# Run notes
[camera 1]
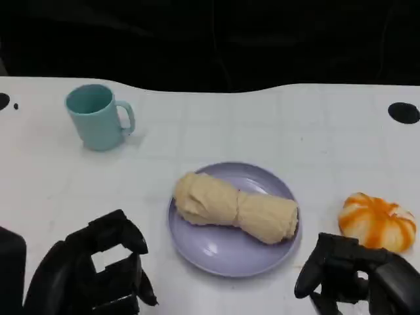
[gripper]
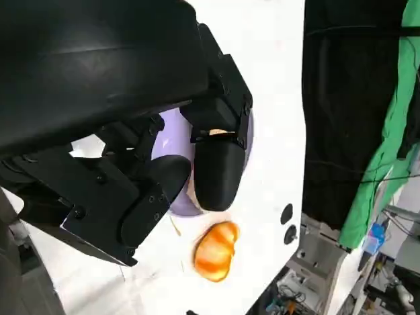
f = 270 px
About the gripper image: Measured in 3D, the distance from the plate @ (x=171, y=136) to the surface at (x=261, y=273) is 47.0 cm.
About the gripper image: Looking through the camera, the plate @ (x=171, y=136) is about 33.7 cm away.
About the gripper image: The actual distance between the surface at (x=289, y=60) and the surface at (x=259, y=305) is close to 91.7 cm.
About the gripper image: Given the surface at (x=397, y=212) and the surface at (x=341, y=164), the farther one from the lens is the surface at (x=397, y=212).
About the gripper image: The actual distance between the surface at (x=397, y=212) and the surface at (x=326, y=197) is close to 64.4 cm.
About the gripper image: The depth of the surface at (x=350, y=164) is 89.5 cm.
